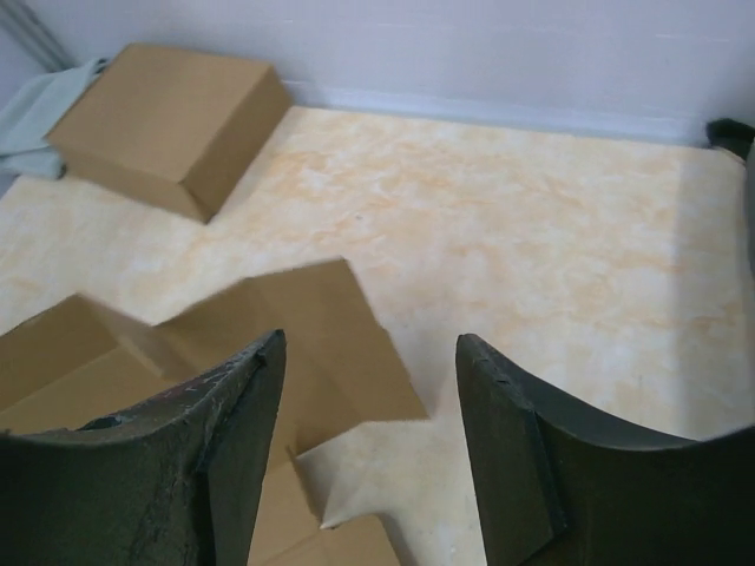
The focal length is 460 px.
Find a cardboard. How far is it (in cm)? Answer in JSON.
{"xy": [287, 539], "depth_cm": 36.1}
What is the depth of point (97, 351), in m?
0.245
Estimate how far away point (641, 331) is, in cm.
36.7
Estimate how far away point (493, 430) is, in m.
0.104
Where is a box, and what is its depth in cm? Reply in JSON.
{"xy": [169, 129], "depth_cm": 52.9}
